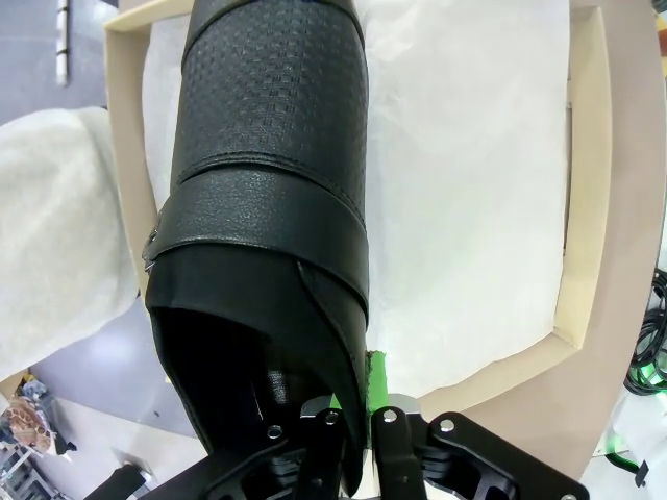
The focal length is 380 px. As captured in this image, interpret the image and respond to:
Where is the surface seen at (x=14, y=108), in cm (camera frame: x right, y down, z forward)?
(-175.9, -87.2, 151.0)

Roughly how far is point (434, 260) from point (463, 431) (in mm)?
171

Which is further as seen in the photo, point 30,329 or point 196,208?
point 30,329

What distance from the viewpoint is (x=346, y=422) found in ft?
0.32

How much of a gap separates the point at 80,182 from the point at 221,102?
353 millimetres

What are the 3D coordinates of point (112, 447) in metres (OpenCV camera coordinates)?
(-1.610, 1.418, 2.352)

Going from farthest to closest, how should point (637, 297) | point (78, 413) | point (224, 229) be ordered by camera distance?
point (78, 413)
point (637, 297)
point (224, 229)

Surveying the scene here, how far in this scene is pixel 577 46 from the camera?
0.23 metres

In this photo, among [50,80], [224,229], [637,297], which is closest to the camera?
[224,229]

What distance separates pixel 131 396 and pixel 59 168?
2092 mm

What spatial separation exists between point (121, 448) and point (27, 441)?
96.7 cm

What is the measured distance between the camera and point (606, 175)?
9.83 inches

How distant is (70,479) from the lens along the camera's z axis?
10.318 ft

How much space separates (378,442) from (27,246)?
0.38 m

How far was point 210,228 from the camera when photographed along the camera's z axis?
0.09 m

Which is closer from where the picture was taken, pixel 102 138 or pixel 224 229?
pixel 224 229

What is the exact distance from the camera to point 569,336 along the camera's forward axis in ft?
1.05

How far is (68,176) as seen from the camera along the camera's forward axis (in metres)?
0.35

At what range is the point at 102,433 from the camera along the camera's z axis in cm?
231.7

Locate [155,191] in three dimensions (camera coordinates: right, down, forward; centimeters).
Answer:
(-13.4, -5.7, 28.3)

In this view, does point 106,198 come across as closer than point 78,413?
Yes

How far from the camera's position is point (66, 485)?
3333mm

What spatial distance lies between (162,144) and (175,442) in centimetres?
226.1
